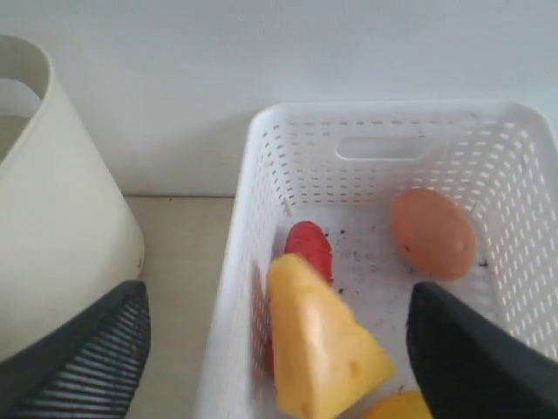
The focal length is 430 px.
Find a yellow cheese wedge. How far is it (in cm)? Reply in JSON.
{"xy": [323, 340], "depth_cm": 18.2}
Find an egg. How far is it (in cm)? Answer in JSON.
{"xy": [432, 233], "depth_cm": 23.9}
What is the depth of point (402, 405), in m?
0.187
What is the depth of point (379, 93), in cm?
22.0
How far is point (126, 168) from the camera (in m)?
0.296
